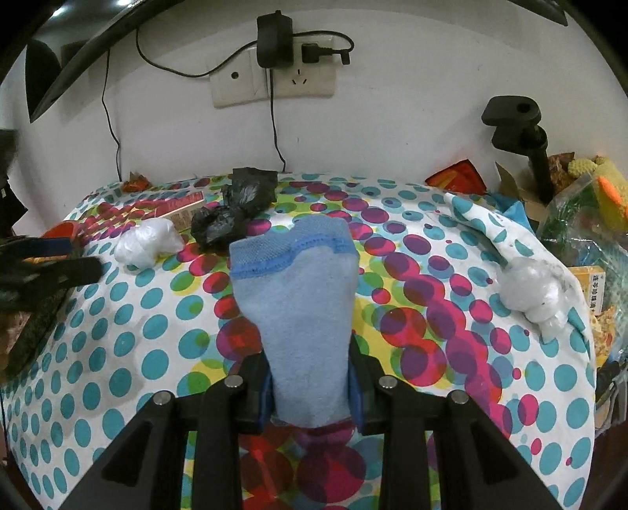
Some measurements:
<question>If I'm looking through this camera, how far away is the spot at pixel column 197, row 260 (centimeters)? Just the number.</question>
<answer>20.8</answer>
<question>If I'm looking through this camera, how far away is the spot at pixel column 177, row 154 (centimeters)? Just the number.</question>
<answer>33.4</answer>
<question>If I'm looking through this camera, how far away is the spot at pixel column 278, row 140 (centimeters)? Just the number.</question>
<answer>30.3</answer>
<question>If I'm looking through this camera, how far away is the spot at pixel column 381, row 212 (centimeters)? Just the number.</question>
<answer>25.0</answer>
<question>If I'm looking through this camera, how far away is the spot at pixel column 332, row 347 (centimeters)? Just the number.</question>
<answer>8.0</answer>
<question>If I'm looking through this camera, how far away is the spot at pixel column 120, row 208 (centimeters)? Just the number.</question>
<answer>32.3</answer>
